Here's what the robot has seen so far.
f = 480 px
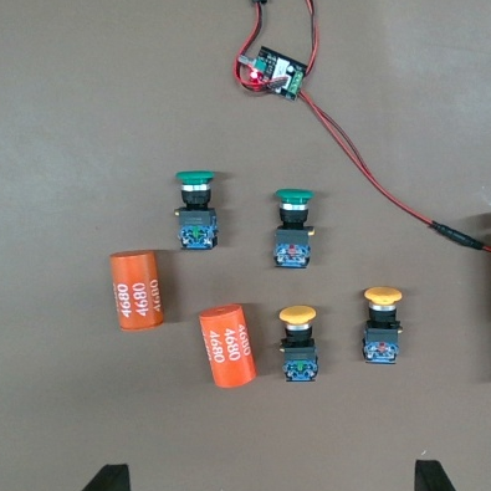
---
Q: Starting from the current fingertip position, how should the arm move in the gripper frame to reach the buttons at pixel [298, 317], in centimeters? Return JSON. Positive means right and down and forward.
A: {"right_cm": 0.2, "down_cm": -0.5, "forward_cm": 34.3}
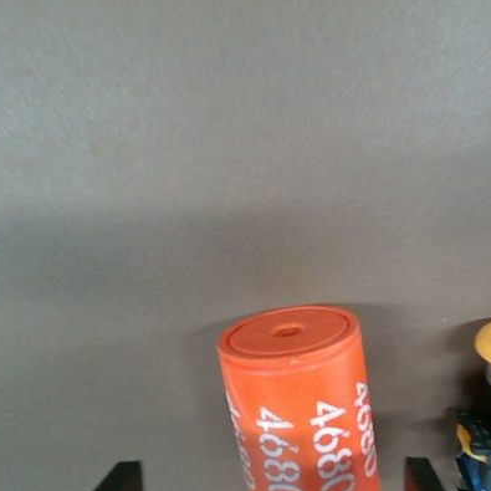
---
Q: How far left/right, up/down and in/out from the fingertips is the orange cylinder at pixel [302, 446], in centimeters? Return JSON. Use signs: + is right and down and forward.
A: {"right_cm": 0.9, "down_cm": -1.7, "forward_cm": -1.9}
